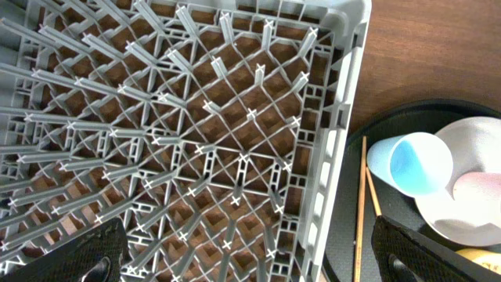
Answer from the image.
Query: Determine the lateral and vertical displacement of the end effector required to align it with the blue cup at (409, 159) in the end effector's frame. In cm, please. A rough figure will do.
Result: right 22 / down 11
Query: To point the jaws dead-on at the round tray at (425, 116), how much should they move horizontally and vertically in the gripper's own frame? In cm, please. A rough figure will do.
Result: right 26 / down 6
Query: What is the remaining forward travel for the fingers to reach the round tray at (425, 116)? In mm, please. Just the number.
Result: 290
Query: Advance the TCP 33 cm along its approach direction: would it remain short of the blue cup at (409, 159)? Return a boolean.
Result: False
